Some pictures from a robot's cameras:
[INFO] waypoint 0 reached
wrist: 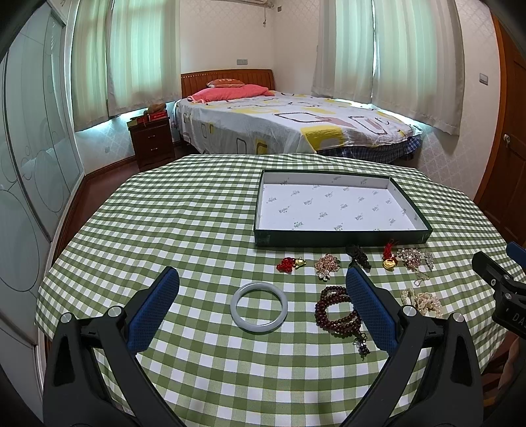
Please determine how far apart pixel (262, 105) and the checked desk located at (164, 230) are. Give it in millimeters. Approx. 1235 mm.
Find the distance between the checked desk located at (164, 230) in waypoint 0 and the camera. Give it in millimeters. Approx. 348 mm.
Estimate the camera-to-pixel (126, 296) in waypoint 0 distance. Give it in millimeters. Approx. 225 mm.
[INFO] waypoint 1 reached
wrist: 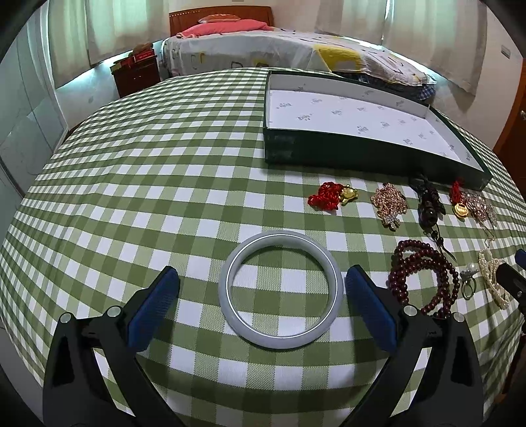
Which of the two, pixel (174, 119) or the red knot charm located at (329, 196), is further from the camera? Pixel (174, 119).
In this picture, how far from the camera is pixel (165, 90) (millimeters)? Approx. 338 mm.
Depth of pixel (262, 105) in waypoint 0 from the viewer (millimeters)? Approx. 1283 mm.
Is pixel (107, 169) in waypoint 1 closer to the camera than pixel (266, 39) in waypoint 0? Yes.
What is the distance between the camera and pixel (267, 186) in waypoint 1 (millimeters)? Approx. 158 mm.
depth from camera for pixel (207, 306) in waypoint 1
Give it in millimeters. Approx. 102 mm.
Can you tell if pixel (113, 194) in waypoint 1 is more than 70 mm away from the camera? Yes.
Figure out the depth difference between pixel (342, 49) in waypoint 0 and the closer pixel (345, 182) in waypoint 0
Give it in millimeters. Approx. 974 mm.
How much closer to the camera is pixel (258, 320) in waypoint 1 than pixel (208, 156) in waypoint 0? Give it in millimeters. 597 mm.
